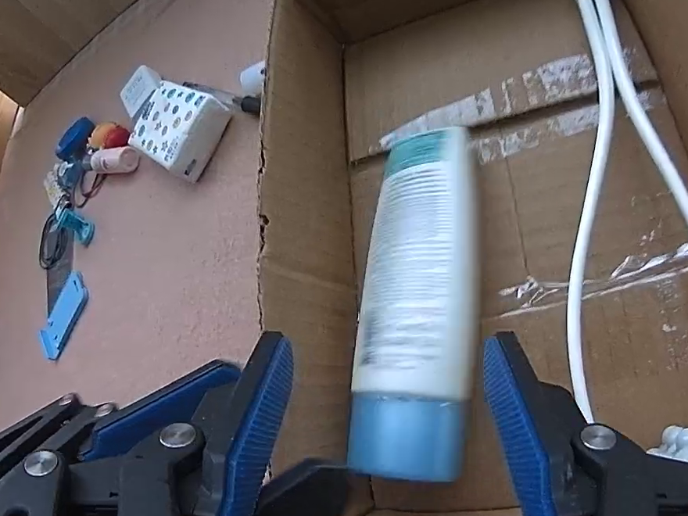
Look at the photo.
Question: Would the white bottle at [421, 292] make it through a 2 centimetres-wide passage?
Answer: no

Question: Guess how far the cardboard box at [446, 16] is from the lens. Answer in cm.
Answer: 23.5

